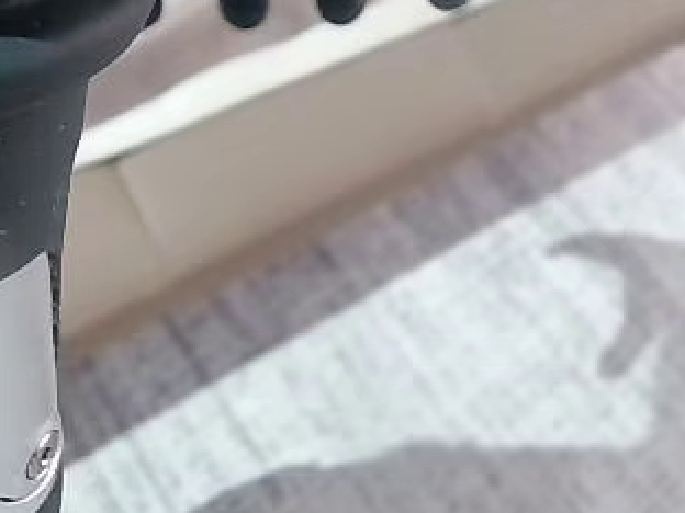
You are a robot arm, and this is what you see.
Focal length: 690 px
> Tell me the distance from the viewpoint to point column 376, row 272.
61.3 centimeters.
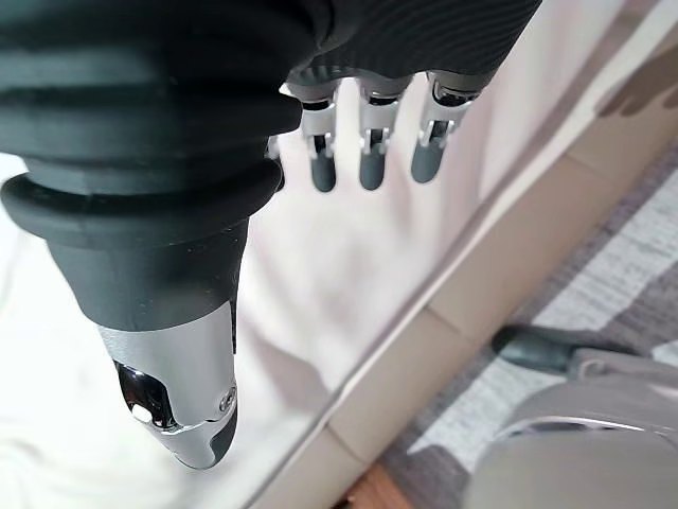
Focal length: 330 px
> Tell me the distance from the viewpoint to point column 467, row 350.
39.0 centimeters.
